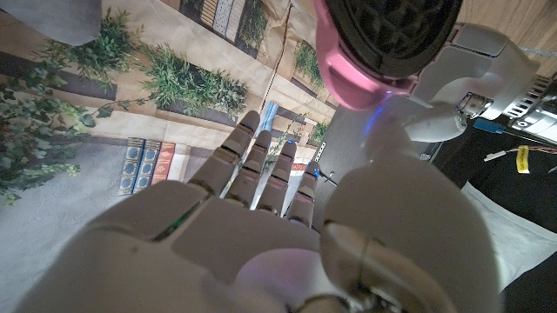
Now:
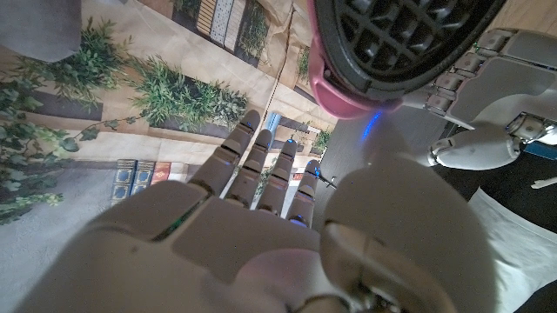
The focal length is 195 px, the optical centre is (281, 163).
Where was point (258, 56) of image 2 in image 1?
[257, 48]
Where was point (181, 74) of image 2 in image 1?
[186, 61]
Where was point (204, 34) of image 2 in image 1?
[207, 25]
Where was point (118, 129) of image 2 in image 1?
[129, 109]
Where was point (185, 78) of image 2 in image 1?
[190, 65]
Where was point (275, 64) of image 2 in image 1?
[273, 56]
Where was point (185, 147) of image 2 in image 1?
[189, 130]
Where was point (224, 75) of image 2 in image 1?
[225, 64]
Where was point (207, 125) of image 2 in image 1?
[209, 111]
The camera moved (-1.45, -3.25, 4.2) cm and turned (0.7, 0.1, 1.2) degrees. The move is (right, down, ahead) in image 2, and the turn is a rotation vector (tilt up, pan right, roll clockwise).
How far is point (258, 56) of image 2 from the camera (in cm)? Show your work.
Match in image 1: (257, 48)
Lens distortion: small, but non-square pixels can throw off triangulation
Depth by eye: about 48.1 cm
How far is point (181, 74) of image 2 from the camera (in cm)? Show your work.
Match in image 1: (186, 61)
Lens distortion: small, but non-square pixels can throw off triangulation
Depth by eye: about 38.1 cm
